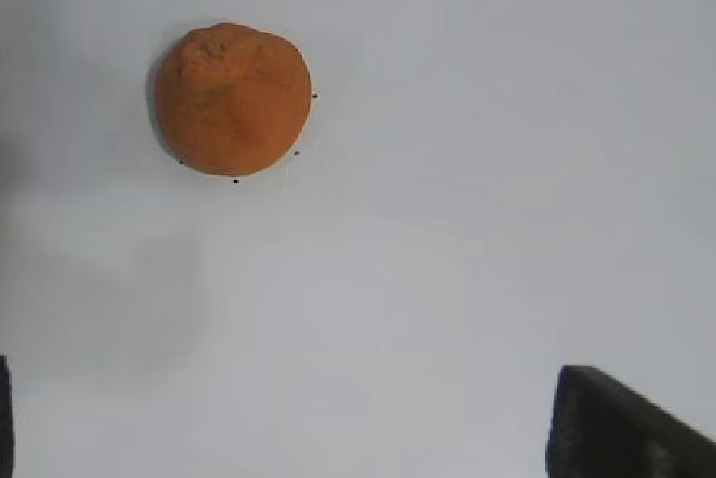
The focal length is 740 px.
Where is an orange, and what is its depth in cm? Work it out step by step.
Pixel: (232, 100)
Edge pixels: (154, 77), (305, 124)
Size in the image = √((305 - 154)² + (124 - 77)²) = 158 px
True size ≈ 8.9 cm
Distance from the camera = focal length · true size / size in the image = 740 · 8.9 / 158 = 41.7 cm
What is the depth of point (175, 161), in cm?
42.8
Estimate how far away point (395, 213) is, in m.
0.419
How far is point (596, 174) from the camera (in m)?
0.424
